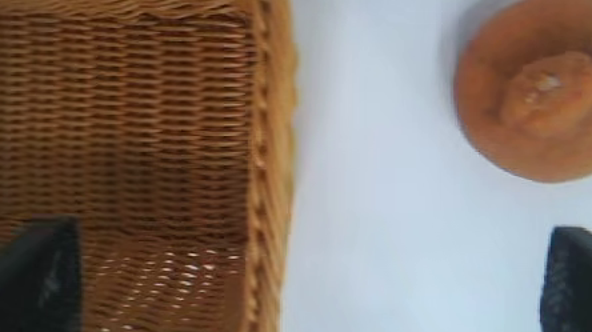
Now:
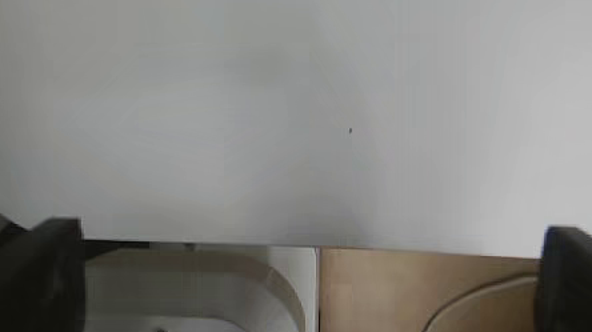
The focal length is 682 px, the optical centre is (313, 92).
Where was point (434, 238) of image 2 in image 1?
out of view
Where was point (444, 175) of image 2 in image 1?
out of view
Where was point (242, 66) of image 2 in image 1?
out of view
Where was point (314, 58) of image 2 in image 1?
out of view
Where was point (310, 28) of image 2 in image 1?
out of view
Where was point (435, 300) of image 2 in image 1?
out of view
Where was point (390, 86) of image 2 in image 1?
out of view
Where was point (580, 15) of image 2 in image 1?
out of view
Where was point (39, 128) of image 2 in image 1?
out of view
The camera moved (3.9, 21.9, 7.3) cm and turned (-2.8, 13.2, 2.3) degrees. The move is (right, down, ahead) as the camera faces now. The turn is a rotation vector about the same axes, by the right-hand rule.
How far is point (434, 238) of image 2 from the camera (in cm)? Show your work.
Same point in image 1: out of view, so can't triangulate
Estimated depth ≈ 31.6 cm
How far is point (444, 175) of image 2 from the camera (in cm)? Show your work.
Same point in image 1: out of view, so can't triangulate
Estimated depth ≈ 30.9 cm
